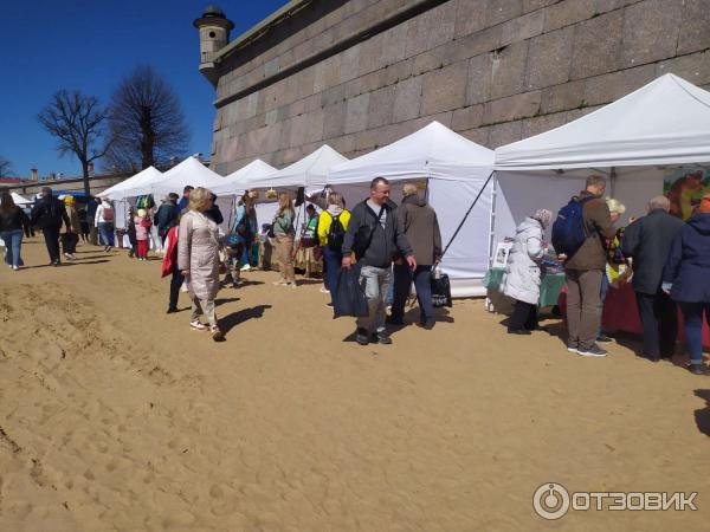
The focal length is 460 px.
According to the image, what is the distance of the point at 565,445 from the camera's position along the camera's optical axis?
305 cm

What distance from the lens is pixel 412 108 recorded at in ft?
37.4

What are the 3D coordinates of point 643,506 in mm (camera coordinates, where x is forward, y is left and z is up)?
(2438, -1513, -1265)

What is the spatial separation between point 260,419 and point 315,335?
7.07 feet

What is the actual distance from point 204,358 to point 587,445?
3431 mm

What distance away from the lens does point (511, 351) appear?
5004mm

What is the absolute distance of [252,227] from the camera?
30.2 ft

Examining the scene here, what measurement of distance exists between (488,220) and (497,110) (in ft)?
9.19

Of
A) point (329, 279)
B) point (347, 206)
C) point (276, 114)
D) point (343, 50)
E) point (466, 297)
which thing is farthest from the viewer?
point (276, 114)

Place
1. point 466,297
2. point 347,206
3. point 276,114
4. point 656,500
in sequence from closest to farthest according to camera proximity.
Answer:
point 656,500, point 466,297, point 347,206, point 276,114

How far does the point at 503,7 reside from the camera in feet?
30.8

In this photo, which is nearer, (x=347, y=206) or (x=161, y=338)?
(x=161, y=338)

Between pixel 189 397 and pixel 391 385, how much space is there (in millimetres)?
1656

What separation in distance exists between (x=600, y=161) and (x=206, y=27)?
2096 centimetres

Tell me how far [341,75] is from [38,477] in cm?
1334

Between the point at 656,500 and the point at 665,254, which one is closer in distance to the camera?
the point at 656,500

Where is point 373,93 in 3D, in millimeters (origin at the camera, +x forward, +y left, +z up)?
(12648, -500, 4692)

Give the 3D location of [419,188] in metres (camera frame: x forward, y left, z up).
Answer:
(7.97, -1.11, 1.33)

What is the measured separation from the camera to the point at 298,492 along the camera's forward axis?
253 centimetres

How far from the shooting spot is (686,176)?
6051 millimetres

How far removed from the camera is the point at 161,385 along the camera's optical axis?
3.91m

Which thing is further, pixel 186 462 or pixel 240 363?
pixel 240 363

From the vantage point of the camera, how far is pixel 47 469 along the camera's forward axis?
263 centimetres
